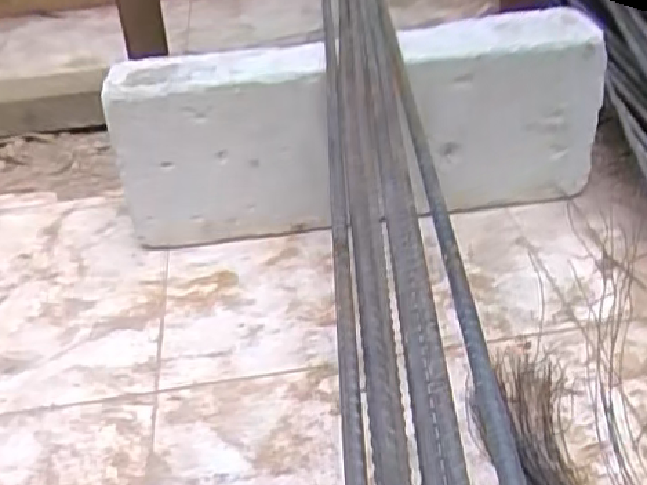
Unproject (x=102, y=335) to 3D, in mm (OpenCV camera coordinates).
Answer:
(-230, 97, 815)

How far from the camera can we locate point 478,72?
82.9cm

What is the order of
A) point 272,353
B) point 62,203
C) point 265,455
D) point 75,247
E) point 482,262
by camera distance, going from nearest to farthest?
point 265,455 < point 272,353 < point 482,262 < point 75,247 < point 62,203

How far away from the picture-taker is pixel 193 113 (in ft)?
2.727

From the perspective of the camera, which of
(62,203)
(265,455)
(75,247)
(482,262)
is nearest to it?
(265,455)

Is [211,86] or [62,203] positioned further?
[62,203]

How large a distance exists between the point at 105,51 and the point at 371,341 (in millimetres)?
1625

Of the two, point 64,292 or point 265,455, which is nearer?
point 265,455

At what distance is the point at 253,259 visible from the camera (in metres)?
0.893

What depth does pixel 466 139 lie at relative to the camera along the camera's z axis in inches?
34.34

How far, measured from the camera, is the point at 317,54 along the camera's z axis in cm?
81.3

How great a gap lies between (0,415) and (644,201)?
2.387 ft

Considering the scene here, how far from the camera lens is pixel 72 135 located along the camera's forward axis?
4.252 ft

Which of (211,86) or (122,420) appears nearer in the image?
(122,420)

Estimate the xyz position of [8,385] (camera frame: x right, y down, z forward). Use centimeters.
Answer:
(-30.5, 13.9, 75.5)

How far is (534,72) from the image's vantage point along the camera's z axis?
0.835 meters

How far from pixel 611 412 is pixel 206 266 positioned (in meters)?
0.462

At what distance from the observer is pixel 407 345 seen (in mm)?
439

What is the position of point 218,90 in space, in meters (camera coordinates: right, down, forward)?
(-0.109, -0.158, 0.814)

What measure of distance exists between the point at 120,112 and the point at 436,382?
0.539 meters

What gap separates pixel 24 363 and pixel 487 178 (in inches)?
21.30

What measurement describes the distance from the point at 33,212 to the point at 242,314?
422 millimetres

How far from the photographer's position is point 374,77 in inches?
29.51
